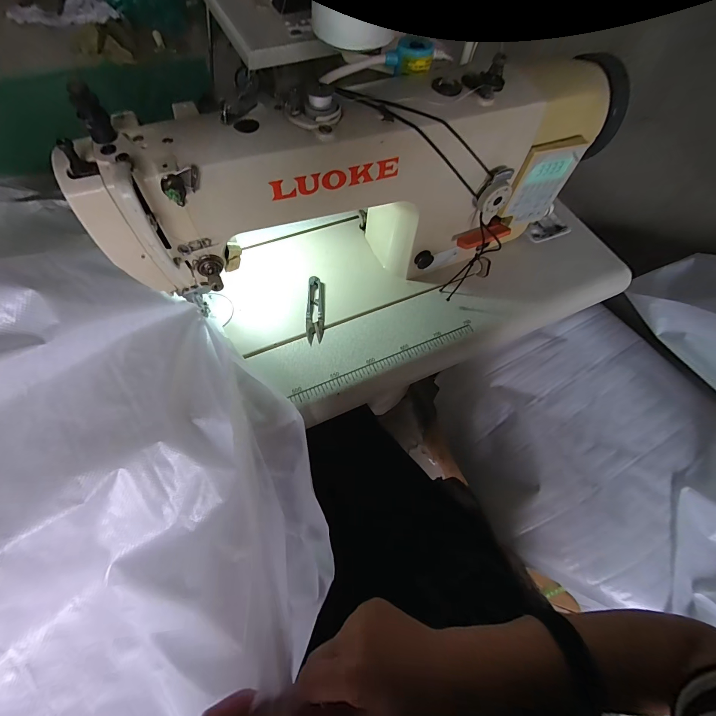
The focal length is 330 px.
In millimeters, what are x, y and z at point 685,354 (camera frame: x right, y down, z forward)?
(523, -6, 532)

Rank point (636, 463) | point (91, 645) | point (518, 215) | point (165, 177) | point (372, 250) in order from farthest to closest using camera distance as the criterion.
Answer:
point (636, 463), point (372, 250), point (518, 215), point (91, 645), point (165, 177)

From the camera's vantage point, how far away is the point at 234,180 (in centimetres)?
28.3

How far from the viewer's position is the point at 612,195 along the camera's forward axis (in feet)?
2.45

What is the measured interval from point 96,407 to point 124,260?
6.12 inches

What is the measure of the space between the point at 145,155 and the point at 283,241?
10.47 inches

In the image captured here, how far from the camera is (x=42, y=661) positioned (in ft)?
1.03

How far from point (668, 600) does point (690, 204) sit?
0.69 metres

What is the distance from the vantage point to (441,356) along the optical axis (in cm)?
46.1

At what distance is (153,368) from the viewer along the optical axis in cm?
38.8

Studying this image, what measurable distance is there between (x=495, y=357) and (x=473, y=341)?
20.0cm

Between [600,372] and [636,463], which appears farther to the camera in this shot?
[600,372]

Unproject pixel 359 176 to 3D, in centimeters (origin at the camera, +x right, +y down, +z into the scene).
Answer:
(0.2, -17.5, 32.0)

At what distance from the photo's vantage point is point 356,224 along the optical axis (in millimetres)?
554

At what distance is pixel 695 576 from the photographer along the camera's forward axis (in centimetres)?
52.1

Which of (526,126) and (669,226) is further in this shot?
(669,226)

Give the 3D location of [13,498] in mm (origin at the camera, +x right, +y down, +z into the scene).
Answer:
(-307, 125, 297)

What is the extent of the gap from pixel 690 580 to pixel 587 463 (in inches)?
8.26

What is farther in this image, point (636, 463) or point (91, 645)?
point (636, 463)

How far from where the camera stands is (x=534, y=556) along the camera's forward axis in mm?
552

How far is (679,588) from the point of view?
20.44 inches

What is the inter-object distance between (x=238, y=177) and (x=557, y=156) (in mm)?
364

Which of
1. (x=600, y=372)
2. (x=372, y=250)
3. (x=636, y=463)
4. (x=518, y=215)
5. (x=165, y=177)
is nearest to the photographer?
(x=165, y=177)
